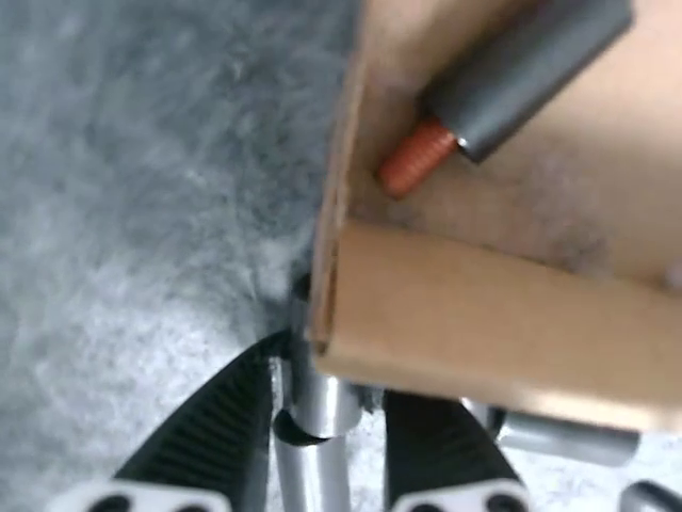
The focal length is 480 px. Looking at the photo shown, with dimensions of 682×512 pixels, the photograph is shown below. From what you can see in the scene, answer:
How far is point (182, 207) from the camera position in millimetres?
107

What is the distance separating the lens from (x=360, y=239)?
9.3cm

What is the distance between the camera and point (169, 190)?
10.6 cm

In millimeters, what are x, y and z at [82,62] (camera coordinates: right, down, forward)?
(-54, -39, 97)

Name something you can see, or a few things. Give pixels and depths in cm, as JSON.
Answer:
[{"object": "silver sleeve", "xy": [313, 454], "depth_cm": 10.9}]

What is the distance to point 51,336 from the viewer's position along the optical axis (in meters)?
0.118

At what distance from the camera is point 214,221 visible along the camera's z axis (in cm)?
10.8

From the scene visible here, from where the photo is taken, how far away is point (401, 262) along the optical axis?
8.8cm

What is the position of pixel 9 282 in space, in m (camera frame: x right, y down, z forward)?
(-0.081, 0.006, 0.113)

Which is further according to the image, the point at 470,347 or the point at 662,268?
the point at 662,268

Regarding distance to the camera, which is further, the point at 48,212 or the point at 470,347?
the point at 48,212

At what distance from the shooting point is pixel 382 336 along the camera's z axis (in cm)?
6.4

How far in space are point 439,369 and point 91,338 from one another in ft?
0.310

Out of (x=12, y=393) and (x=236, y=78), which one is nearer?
(x=236, y=78)

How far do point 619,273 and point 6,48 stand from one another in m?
0.140

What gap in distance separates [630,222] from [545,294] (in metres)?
0.034

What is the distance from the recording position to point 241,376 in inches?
4.01

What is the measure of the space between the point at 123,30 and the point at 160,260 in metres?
0.048
